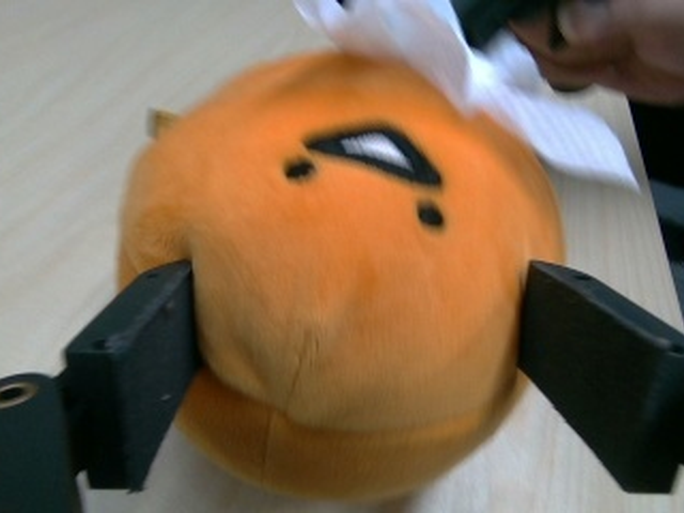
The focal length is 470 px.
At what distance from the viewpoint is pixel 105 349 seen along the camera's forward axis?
6.0 cm

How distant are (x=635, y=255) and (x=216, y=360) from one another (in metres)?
0.225

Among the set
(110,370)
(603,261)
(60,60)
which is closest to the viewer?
(110,370)

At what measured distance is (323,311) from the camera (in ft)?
0.253

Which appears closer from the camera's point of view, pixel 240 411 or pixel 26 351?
pixel 240 411

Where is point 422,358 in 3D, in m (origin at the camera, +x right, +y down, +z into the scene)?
(0.014, 0.017, 0.080)

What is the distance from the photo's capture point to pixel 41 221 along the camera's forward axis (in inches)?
7.88

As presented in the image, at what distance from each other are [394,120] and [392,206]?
0.078 ft

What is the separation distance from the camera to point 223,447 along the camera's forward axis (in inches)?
3.45

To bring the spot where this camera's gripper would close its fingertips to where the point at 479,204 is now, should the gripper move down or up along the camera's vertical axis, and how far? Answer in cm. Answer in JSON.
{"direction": "up", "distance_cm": 1.8}

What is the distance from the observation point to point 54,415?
0.055m

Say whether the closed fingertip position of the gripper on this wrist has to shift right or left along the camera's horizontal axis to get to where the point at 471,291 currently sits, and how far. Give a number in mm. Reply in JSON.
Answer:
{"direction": "right", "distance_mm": 21}

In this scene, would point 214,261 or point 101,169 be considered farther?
point 101,169

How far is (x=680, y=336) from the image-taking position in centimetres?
7.0

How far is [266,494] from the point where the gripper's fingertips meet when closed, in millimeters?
72

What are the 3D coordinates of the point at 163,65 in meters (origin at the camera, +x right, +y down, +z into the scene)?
(-0.123, -0.132, 0.313)

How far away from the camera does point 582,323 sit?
0.268 ft

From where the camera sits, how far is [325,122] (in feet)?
0.319

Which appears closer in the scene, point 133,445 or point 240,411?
point 133,445

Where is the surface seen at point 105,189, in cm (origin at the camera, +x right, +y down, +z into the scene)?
(-11.5, -3.3, 21.9)

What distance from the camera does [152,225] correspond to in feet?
0.295

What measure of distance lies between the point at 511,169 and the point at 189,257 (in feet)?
0.243

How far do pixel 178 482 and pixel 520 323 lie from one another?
0.352 ft

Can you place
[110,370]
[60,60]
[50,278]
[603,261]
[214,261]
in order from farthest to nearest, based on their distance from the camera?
[60,60], [603,261], [50,278], [214,261], [110,370]

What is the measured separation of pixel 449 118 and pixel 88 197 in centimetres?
18.0

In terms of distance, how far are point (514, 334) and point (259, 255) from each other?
2.15 inches

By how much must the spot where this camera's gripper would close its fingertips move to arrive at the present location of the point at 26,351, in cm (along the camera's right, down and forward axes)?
(-11.5, 2.6, 4.3)
